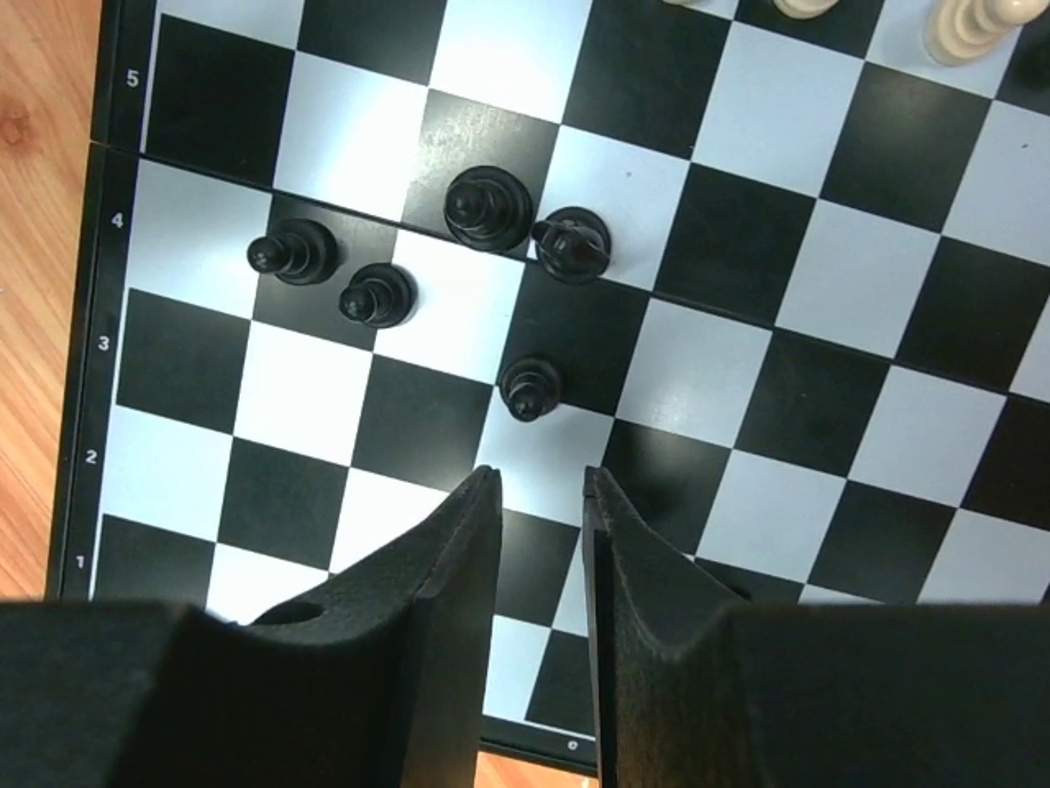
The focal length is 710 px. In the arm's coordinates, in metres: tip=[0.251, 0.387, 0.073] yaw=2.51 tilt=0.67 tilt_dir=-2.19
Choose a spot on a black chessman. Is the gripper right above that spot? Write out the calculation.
Black chessman: at (491, 212)
Where the gripper would land: (547, 440)
Gap right in the picture ≈ -0.012 m
Gap up in the picture ≈ 0.056 m
Picture right, in the arm's axes = (cos(yaw), sin(yaw)) = (cos(2.51), sin(2.51)) = (-0.807, 0.590)
Picture up, in the arm's axes = (-sin(yaw), cos(yaw)) = (-0.590, -0.807)
Move = gap right × picture right + gap up × picture up = -0.012 × (-0.807, 0.590) + 0.056 × (-0.590, -0.807) = (-0.023, -0.052) m
New position = tip + move = (0.251, 0.387) + (-0.023, -0.052) = (0.228, 0.335) m
Distance to move = √((-0.023)² + (-0.052)²) = 0.057 m
Lined up (within 0.02 m)? 0.057 ≥ 0.02, so no
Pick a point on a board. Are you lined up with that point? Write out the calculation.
Board: at (881, 348)
Where the gripper would land: (547, 440)
Gap right in the picture ≈ 0.082 m
Gap up in the picture ≈ 0.024 m
Picture right, in the arm's axes = (cos(yaw), sin(yaw)) = (cos(2.51), sin(2.51)) = (-0.807, 0.590)
Picture up, in the arm's axes = (-sin(yaw), cos(yaw)) = (-0.590, -0.807)
Move = gap right × picture right + gap up × picture up = 0.082 × (-0.807, 0.590) + 0.024 × (-0.590, -0.807) = (-0.080, 0.029) m
New position = tip + move = (0.251, 0.387) + (-0.080, 0.029) = (0.171, 0.416) m
Distance to move = √((-0.080)² + 0.029²) = 0.085 m
Lined up (within 0.02 m)? 0.085 ≥ 0.02, so no
